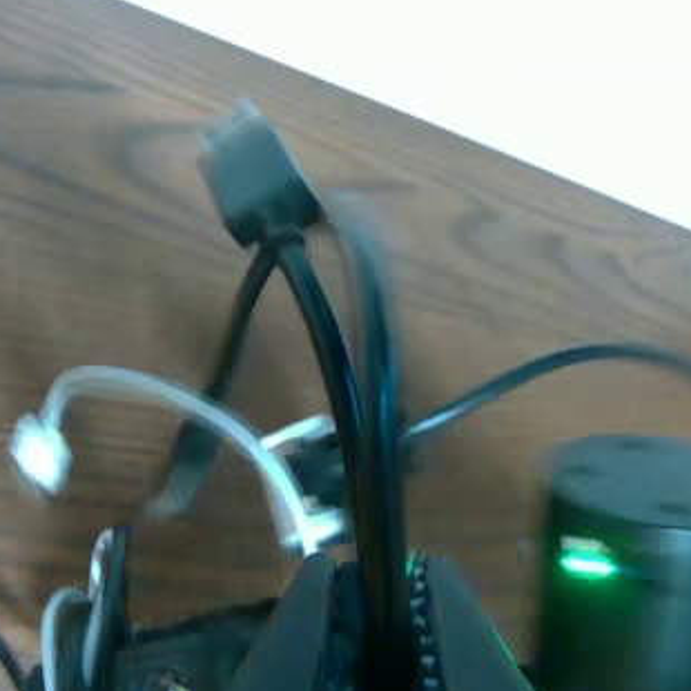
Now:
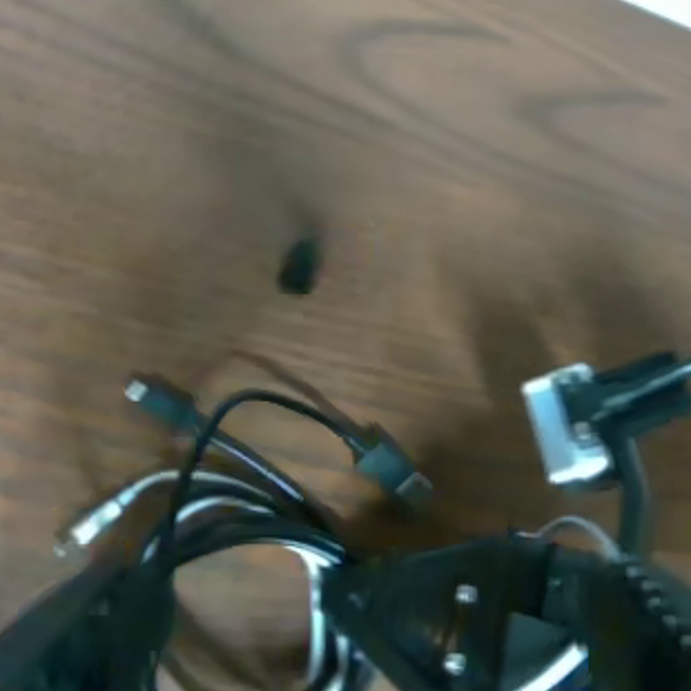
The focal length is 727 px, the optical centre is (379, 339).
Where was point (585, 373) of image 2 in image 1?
[315, 432]
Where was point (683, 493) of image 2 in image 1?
[439, 535]
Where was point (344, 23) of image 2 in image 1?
[109, 123]
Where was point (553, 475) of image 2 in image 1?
[285, 540]
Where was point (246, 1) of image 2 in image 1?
[8, 103]
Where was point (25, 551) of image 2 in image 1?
out of view
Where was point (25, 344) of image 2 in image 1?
out of view
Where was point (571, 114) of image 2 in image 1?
[330, 203]
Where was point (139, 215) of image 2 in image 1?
out of view
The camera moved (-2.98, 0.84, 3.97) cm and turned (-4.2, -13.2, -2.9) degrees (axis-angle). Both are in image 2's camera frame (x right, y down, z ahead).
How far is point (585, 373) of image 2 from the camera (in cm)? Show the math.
Match in image 1: (315, 432)
Lens distortion: small
With the camera's turn undone = (315, 432) rotated by (4.2, 13.2, 2.9) degrees = (480, 379)
Disparity in x = 480 - 585 = -105 px
Pixels from centre = 480 - 379 = 101 px
Depth = (focal length × move right - pixels from centre × move ahead) / disparity = (727 × (-2.98) - 101 × 3.97) / (-105) = (-2166.46 - 400.97) / (-105) = -2567.43 / (-105) = 24.5 cm
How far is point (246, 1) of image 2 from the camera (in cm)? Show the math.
Match in image 1: (8, 103)
Lens distortion: small
With the camera's turn undone = (8, 103) rotated by (4.2, 13.2, 2.9) degrees = (206, 51)
Disparity in y = 51 - 1 = 50 px
Pixels from centre = 51 - 339 = -288 px
Depth = (focal length × move down - pixels from centre × move ahead) / disparity = (727 × 0.84 - (-288) × 3.97) / 50 = (610.68 - (-1143.36)) / 50 = 1754.04 / 50 = 35.1 cm
